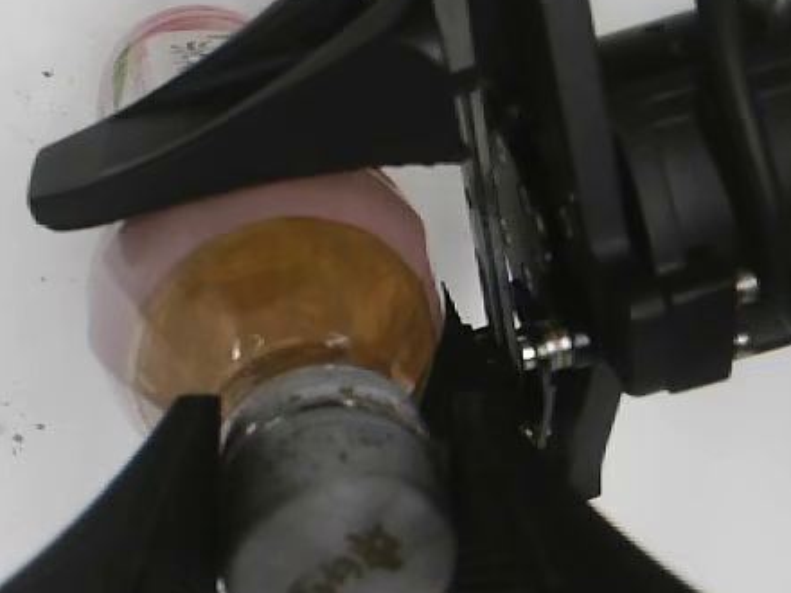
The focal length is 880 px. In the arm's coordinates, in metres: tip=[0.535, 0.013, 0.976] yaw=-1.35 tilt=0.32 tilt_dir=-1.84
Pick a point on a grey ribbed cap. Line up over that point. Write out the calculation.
Grey ribbed cap: at (344, 539)
Spot straight below the gripper: (339, 471)
Gap right in the picture ≈ -0.005 m
Gap up in the picture ≈ 0.009 m (as if seen from straight overhead; perspective puts the point's pixel below the landing spot)
Picture right, in the arm's axes = (cos(yaw), sin(yaw)) = (cos(-1.35), sin(-1.35)) = (0.219, -0.976)
Picture up, in the arm's axes = (-sin(yaw), cos(yaw)) = (0.976, 0.219)
Move = gap right × picture right + gap up × picture up = -0.005 × (0.219, -0.976) + 0.009 × (0.976, 0.219) = (0.008, 0.007) m
New position = tip + move = (0.535, 0.013) + (0.008, 0.007) = (0.543, 0.020) m
Distance to move = √(0.008² + 0.007²) = 0.011 m
Lined up to begin with (within 0.02 m)? 0.011 < 0.02, so yes
